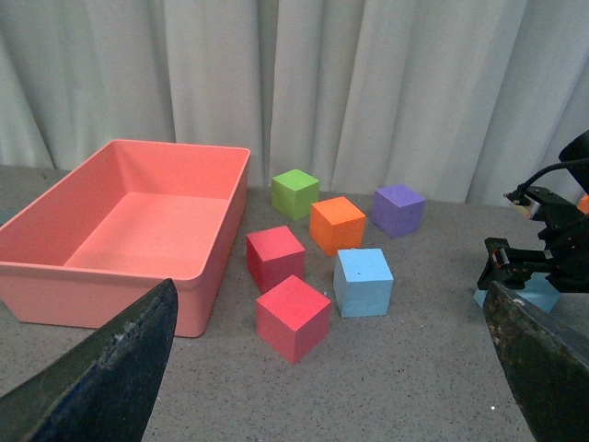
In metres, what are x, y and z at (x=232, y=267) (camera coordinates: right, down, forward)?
(-0.088, 0.059, 0.528)

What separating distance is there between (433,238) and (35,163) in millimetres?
794

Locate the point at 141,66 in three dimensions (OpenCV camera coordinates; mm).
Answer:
(-260, -272, 621)

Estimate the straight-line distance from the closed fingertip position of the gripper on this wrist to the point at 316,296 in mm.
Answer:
312

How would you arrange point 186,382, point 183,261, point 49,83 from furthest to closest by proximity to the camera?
point 49,83 > point 183,261 > point 186,382

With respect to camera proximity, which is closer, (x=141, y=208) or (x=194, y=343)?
(x=194, y=343)

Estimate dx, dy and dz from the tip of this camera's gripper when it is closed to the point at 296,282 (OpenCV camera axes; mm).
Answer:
(-7, 46, 322)

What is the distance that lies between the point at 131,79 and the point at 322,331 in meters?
0.53

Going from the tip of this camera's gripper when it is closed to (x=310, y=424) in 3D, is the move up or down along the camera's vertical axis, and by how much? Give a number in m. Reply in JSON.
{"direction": "down", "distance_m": 0.169}

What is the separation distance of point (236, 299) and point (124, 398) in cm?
40.7

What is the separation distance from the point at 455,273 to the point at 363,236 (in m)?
0.15

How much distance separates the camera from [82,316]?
0.40 metres

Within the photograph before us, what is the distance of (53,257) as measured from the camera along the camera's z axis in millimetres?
484

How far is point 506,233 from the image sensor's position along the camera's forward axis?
0.65 meters

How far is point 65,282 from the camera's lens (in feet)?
1.21

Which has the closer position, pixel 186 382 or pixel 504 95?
pixel 186 382

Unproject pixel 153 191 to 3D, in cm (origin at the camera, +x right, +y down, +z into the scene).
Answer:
(-25.9, -6.5, 67.5)

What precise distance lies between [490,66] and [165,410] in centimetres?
65.1

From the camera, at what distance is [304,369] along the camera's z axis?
1.292 feet

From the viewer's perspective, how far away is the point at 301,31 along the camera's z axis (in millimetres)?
559

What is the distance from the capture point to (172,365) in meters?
0.39

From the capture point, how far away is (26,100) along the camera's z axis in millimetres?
684

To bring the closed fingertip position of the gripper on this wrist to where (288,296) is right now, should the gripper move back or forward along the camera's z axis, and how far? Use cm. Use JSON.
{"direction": "forward", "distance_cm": 30.3}

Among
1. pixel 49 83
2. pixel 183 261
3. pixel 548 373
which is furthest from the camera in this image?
pixel 49 83

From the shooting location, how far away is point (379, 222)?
628 millimetres

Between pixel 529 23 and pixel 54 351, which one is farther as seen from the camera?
pixel 529 23

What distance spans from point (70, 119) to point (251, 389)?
25.11 inches
